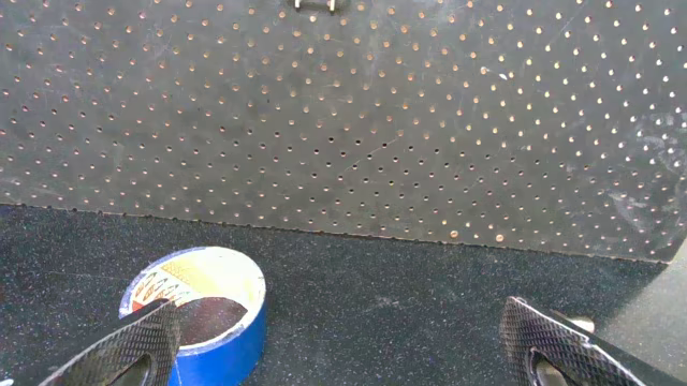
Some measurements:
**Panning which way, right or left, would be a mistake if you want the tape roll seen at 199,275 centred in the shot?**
right

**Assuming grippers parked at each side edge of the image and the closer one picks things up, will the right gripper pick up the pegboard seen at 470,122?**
yes

